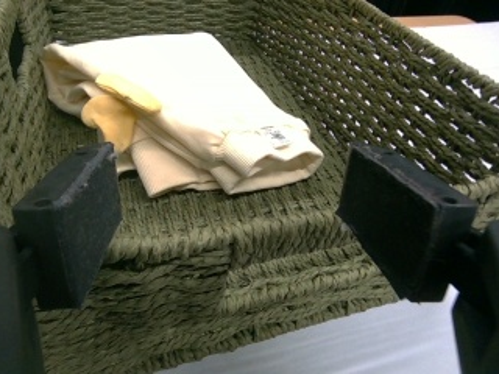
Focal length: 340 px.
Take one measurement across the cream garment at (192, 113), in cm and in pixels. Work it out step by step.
Real size ≈ 19.3 cm
Edge pixels: (95, 42), (286, 183)
Size in the image = sqrt((286 - 95)^2 + (183 - 42)^2) = 237 px
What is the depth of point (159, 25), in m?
0.41
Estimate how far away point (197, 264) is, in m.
0.11
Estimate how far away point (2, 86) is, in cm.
17.0
